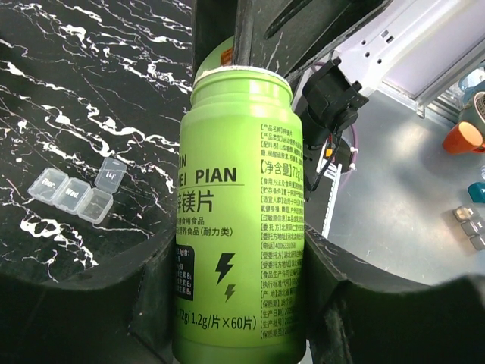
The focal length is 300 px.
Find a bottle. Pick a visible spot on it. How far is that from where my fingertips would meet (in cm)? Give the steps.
Where the fingertips would meet: at (239, 223), depth ≈ 14.9 cm
Bottle: at (241, 225), depth ≈ 9.2 cm
Ahead = object depth - fingertip depth = 9.2 - 14.9 = -5.7 cm
Right of the fingertips ≈ 0.1 cm
Down from the fingertips ≈ -0.7 cm
Straight-line distance = √(ahead² + right² + down²) = √((-5.7)² + 0.1² + (-0.7)²) = 5.7 cm
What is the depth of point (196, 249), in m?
0.10
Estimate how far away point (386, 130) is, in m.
0.63
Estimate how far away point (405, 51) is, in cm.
36.6
